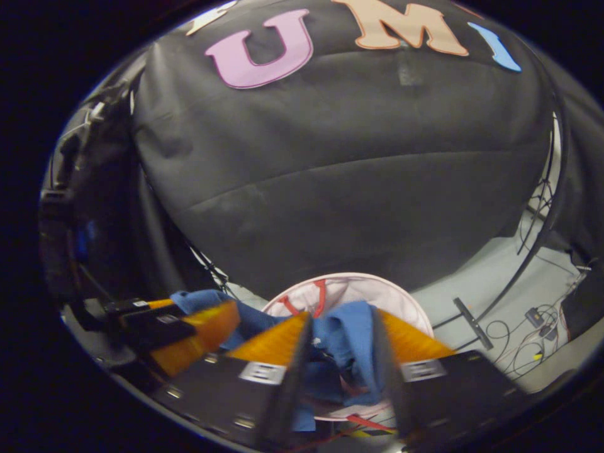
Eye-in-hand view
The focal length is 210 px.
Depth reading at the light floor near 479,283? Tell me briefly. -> 30.0 inches, roughly.
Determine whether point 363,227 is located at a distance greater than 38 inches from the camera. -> nope
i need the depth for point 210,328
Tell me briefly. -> Depth: 4.2 inches.
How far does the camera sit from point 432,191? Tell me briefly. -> Somewhere near 18.8 inches.
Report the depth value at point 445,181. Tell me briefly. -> Point 445,181 sits about 17.8 inches away.
